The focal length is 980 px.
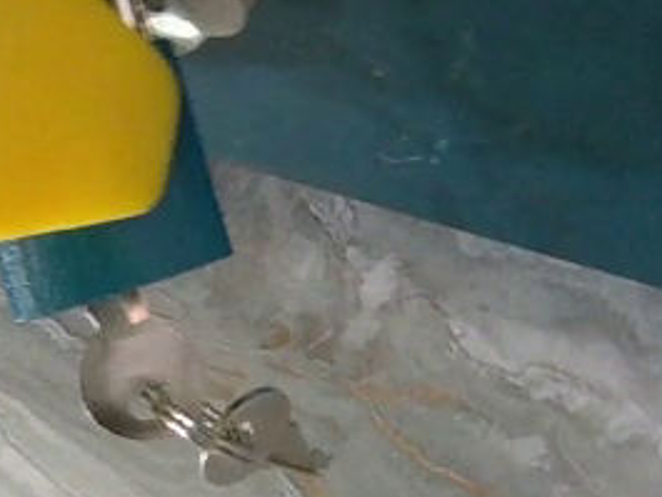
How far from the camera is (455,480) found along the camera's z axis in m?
0.16

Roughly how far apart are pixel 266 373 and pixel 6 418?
0.05 meters

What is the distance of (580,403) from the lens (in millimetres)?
163

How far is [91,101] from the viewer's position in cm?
8.6

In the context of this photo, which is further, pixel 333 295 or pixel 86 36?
pixel 333 295

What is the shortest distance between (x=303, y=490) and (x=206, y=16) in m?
0.09

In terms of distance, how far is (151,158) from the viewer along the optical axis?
9.4 centimetres

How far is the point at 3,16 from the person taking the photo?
0.08 meters

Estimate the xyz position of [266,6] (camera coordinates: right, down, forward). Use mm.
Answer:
(-7, -27, 109)

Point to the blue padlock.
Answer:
(118, 231)

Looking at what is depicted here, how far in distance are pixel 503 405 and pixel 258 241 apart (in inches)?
1.96

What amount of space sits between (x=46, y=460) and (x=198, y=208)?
0.09 m

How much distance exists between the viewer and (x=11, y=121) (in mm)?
77

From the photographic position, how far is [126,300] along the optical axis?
9.9 cm

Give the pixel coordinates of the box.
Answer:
(590, 86)

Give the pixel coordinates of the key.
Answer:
[136,373]

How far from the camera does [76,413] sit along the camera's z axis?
17.2 cm

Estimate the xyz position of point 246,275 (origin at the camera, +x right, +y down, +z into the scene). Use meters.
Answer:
(-0.015, 0.005, 0.173)
